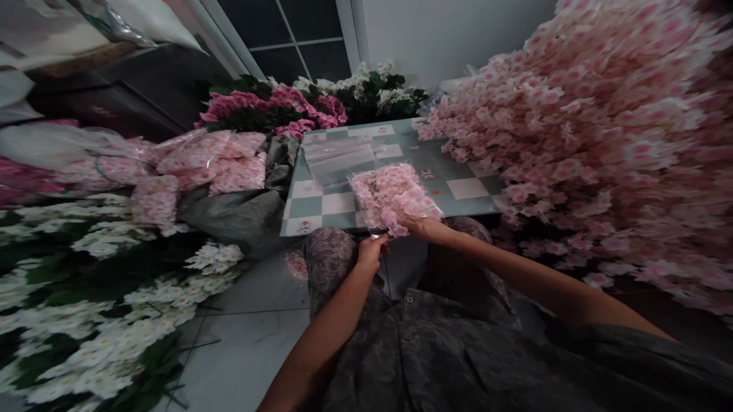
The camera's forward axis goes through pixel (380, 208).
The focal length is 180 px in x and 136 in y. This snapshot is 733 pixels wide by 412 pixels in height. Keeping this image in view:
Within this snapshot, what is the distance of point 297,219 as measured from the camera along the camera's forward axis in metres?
0.548

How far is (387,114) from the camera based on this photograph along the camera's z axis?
1.120 m

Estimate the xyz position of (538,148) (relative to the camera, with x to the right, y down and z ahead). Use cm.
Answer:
(44.8, -22.4, 51.2)

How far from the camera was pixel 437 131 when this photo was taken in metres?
0.707

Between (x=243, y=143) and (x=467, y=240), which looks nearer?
(x=467, y=240)

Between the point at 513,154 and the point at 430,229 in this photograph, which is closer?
the point at 430,229

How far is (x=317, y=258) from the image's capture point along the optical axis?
403mm

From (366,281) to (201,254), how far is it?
0.695 meters

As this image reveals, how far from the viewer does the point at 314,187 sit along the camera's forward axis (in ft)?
2.043

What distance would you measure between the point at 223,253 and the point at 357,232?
0.600 metres

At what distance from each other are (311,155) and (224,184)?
0.335m

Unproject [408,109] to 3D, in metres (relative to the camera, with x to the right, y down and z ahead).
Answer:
(0.161, -0.754, 1.035)

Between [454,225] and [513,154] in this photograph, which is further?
[513,154]

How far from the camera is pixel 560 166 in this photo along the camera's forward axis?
17.35 inches

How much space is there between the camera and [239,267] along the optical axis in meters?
0.890

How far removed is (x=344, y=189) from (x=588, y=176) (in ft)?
2.043

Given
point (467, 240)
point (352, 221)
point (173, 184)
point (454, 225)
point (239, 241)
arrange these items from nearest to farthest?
point (467, 240), point (454, 225), point (352, 221), point (173, 184), point (239, 241)

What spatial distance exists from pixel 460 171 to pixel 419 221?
0.343 meters

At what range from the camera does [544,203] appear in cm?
46.4

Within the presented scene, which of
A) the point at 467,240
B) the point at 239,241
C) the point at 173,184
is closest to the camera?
the point at 467,240

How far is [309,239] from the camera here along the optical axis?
0.433m

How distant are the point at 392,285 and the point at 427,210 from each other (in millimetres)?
549

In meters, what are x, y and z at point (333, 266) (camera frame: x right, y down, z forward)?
(-0.103, 0.168, 0.396)
